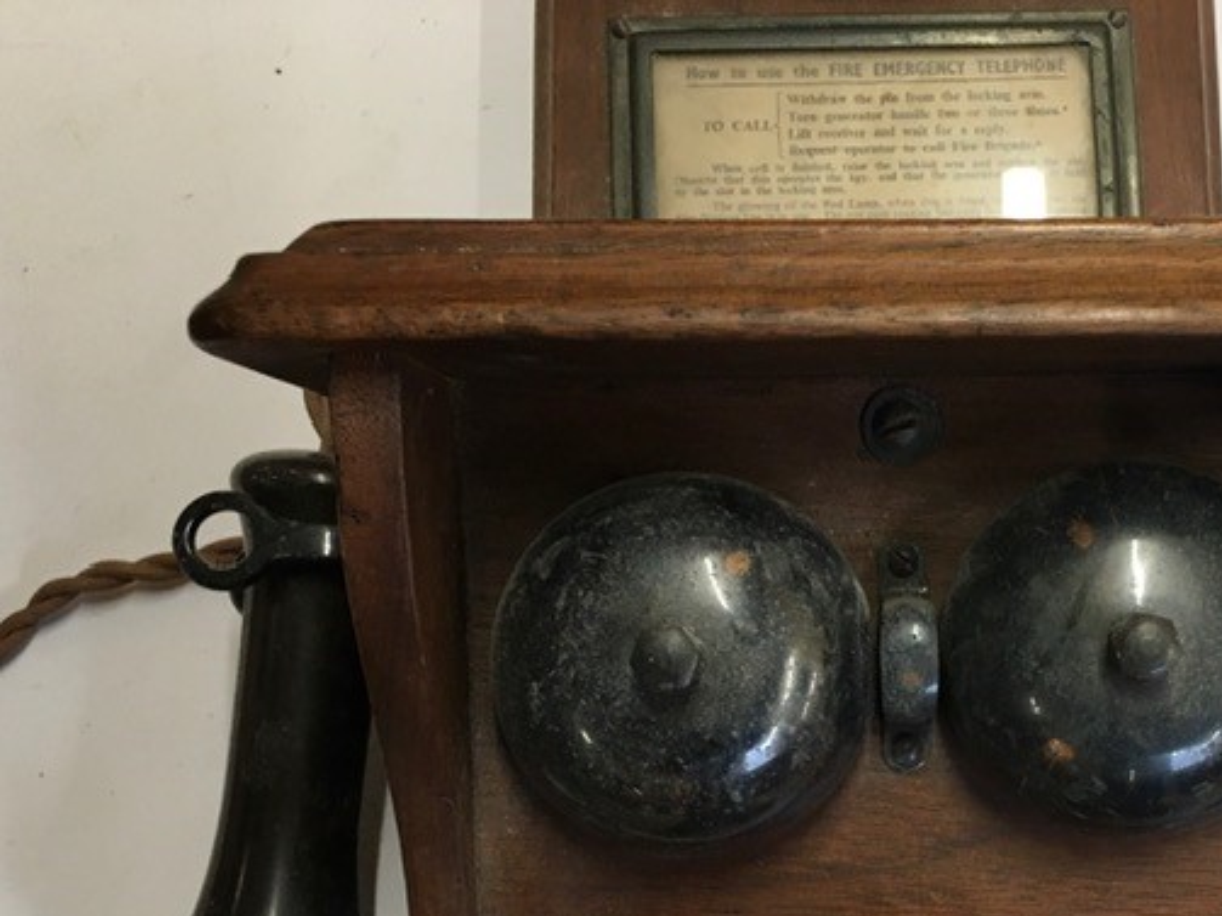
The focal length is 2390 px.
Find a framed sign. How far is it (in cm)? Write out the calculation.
Position in the image: (873, 117)
Edge pixels: (611, 117), (1135, 122)
Apparent size = sqrt((1135 - 611)^2 + (122 - 117)^2) = 524 px
True size ≈ 12.2 cm
Depth = focal length * true size / apparent size = 2390 * 12.2 / 524 = 55.6 cm
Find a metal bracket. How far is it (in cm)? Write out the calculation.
Position in the image: (907, 657)
Edge pixels: (904, 543), (909, 771)
Apparent size = sqrt((909 - 904)^2 + (771 - 543)^2) = 228 px
True size ≈ 4.7 cm
Depth = focal length * true size / apparent size = 2390 * 4.7 / 228 = 49.3 cm
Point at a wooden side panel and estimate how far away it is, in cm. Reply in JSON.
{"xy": [419, 681], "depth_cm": 46.9}
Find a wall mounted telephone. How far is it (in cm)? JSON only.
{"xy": [858, 725], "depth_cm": 48.7}
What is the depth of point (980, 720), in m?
0.483
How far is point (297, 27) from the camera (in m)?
0.609
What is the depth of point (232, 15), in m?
0.609
